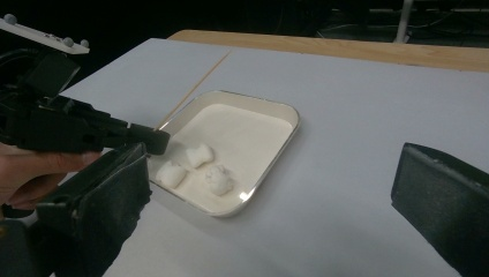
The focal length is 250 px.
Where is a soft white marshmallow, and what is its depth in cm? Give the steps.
Position in the image: (198, 155)
Opposite edges: (190, 159), (211, 150)
Size in the image = √((211 - 190)² + (159 - 150)²) = 23 px
Actual size ≈ 2.4 cm
Depth = focal length × actual size / size in the image = 250 × 2.4 / 23 = 26.1 cm
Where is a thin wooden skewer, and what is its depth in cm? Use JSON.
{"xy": [205, 75], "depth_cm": 41.1}
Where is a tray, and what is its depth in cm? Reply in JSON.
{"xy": [245, 125], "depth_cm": 30.0}
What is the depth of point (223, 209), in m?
0.226
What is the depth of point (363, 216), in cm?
19.7
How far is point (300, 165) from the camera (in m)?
0.244
